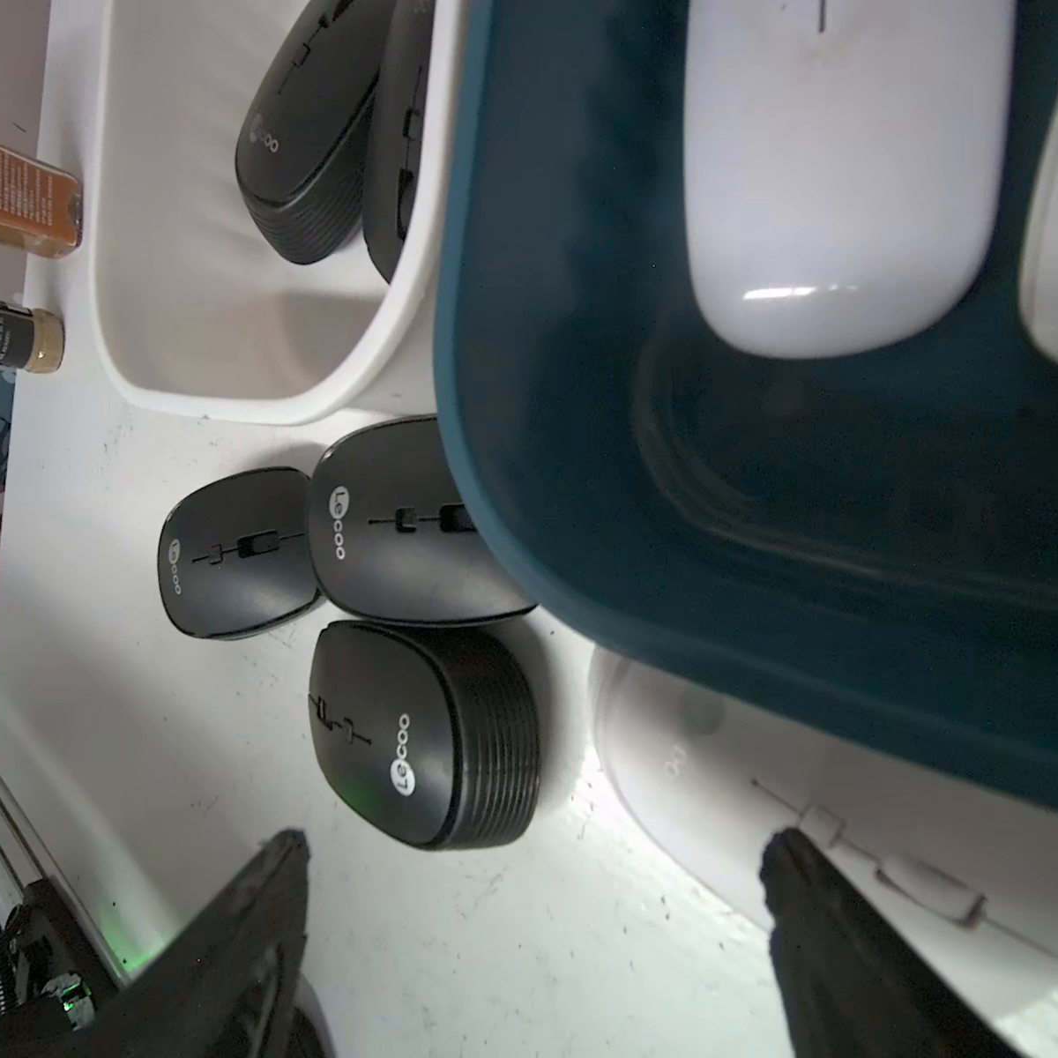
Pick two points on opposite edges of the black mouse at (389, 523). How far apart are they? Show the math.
Real span ≈ 6.2 cm
Opposite edges: (343, 438), (444, 624)
Span in pixels = sqrt((444 - 343)^2 + (624 - 438)^2) = 212 px
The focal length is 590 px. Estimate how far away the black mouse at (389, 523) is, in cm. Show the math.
Depth = focal length * real span / span in pixels = 590 * 6.2 / 212 = 17.3 cm
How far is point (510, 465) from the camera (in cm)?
11.1
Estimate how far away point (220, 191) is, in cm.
22.3
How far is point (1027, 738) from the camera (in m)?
0.064
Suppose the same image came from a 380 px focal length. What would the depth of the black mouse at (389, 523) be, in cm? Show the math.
Depth = focal length * real span / span in pixels = 380 * 6.2 / 212 = 11.1 cm
